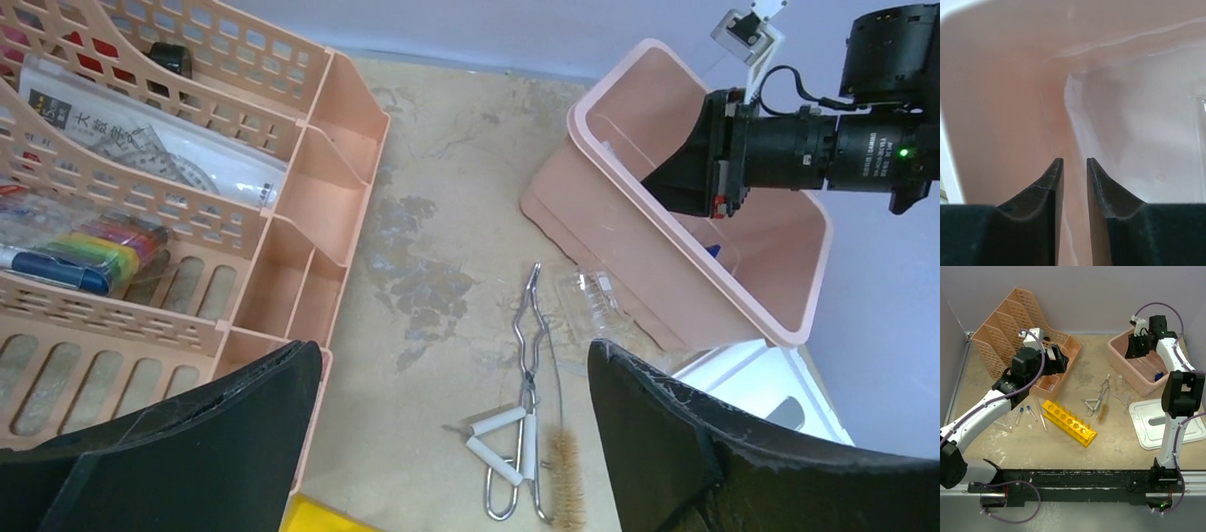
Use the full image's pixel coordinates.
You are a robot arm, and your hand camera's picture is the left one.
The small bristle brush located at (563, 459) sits 0.317 metres from the gripper's fingertips.
